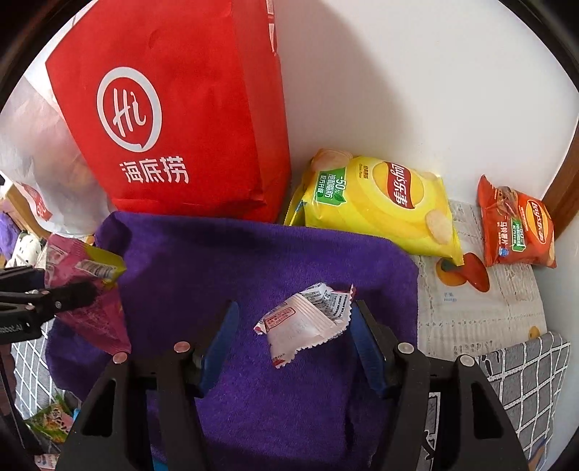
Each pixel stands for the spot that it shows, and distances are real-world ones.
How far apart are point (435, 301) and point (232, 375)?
0.188m

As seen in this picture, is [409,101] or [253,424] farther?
[409,101]

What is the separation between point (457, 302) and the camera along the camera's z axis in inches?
6.79

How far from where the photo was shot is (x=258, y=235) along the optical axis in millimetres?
192

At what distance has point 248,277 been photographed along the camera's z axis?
0.633ft

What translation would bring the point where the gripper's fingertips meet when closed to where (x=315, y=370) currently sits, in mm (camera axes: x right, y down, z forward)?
(14, 52, 12)

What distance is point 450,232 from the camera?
18.9 cm

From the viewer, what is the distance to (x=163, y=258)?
20.9cm

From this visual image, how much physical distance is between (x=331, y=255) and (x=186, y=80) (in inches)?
6.68

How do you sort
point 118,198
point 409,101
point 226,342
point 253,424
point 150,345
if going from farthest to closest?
point 118,198 > point 409,101 > point 150,345 > point 253,424 > point 226,342

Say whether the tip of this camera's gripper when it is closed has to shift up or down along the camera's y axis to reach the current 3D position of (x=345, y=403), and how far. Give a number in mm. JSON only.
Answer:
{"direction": "down", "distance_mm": 69}

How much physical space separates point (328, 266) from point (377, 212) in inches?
2.63

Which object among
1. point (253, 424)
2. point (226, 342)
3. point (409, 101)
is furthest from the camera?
point (409, 101)

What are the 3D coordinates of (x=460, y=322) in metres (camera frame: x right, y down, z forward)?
(0.158, 0.072, 0.159)

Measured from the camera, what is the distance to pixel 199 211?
19.8 centimetres

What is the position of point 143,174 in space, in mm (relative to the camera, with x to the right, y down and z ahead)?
(-145, -70, 171)

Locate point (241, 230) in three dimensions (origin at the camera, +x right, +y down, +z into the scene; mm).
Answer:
(-47, -14, 193)

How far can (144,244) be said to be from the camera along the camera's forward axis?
0.722 ft

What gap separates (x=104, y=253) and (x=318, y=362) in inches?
7.45

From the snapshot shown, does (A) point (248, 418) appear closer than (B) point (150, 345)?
Yes

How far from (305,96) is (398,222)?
160mm

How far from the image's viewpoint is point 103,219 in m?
0.236

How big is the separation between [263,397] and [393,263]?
0.467ft

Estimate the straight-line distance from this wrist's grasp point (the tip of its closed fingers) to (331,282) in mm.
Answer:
59

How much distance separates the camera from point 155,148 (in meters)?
0.145

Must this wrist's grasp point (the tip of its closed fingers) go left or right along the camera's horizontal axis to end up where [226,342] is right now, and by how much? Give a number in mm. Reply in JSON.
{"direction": "left", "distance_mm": 31}
